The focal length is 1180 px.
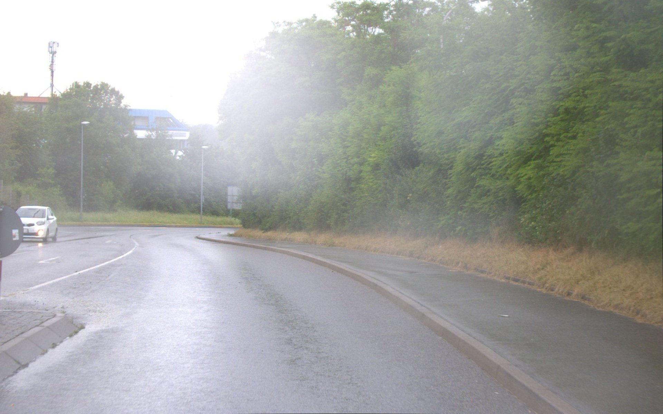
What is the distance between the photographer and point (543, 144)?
883 inches

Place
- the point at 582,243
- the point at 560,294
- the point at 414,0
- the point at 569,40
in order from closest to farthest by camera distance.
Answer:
the point at 560,294, the point at 582,243, the point at 569,40, the point at 414,0

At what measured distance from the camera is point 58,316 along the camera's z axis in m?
13.3

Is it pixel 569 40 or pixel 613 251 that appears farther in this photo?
pixel 569 40

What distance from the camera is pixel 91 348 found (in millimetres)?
11453

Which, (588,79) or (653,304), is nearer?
(653,304)

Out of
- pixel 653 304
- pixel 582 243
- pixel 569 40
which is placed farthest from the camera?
pixel 569 40

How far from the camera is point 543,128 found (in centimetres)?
2190

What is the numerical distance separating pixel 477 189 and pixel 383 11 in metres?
26.7

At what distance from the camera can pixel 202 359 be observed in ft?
36.2

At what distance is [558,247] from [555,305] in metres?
5.12

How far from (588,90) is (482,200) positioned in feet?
21.3

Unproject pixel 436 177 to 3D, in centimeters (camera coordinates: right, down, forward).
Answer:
(274, -64, 3009)

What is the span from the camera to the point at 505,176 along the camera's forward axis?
25.4 meters

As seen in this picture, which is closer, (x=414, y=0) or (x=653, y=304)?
(x=653, y=304)

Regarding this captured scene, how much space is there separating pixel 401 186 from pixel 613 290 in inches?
779

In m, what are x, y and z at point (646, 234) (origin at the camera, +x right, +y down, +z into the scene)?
(4.36, 0.44, 16.29)

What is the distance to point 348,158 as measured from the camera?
4541 cm

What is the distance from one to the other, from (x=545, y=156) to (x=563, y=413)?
47.8 ft

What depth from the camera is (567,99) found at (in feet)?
68.4

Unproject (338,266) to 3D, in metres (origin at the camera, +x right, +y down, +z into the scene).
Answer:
(0.21, 1.43, 26.80)

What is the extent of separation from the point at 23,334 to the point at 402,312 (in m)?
5.05

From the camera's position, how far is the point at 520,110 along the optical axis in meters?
25.9
